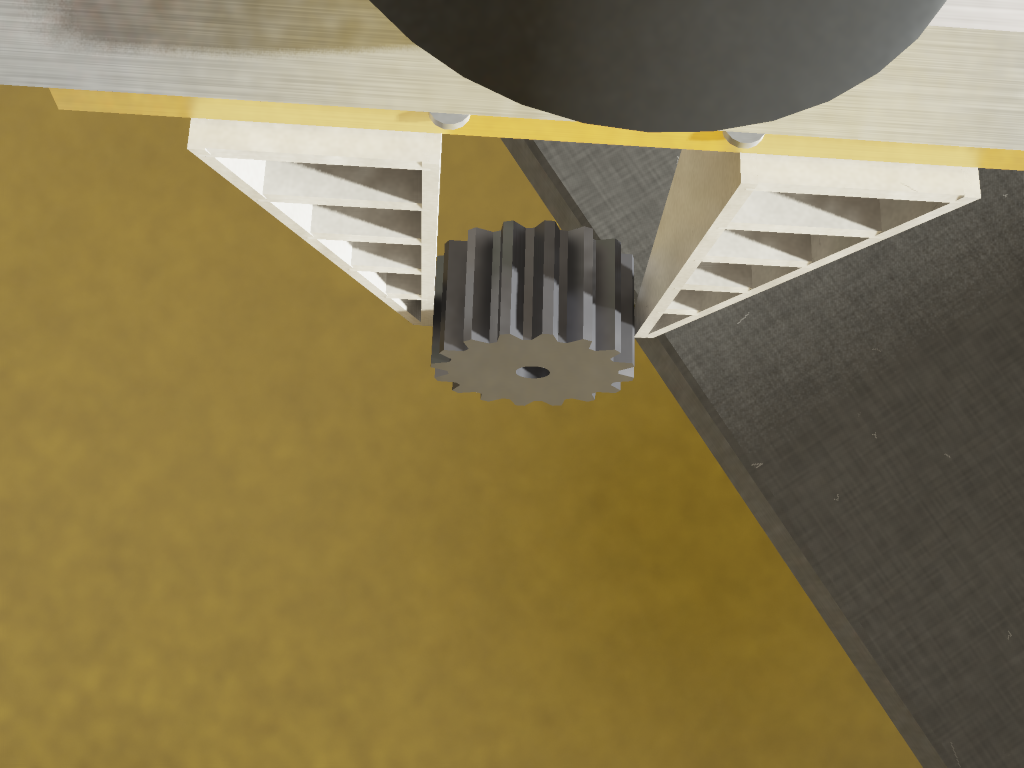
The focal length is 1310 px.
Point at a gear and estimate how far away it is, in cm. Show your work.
Pixel: (534, 314)
Edges: (434, 313), (633, 313)
Apparent size = 633 − 434 = 199 px
Physical size ≈ 3.5 cm
Distance from the camera = focal length × physical size / apparent size = 1310 × 3.5 / 199 = 23.0 cm
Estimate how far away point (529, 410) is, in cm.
133.0
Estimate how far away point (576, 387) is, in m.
0.236
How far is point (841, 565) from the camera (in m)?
0.375
